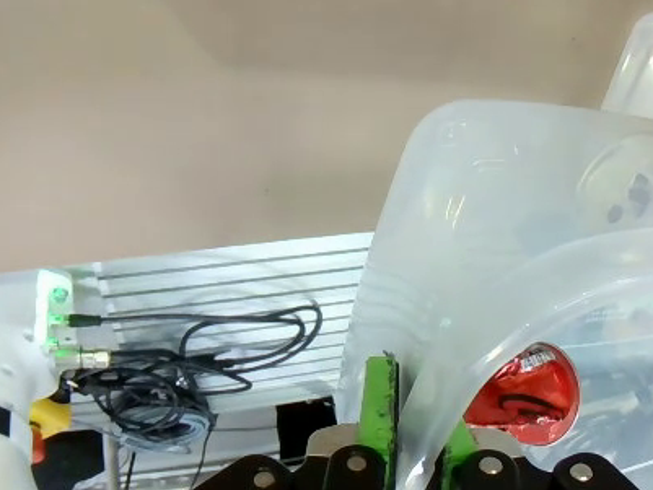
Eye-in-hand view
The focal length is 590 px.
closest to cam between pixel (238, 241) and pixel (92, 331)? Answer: pixel (238, 241)
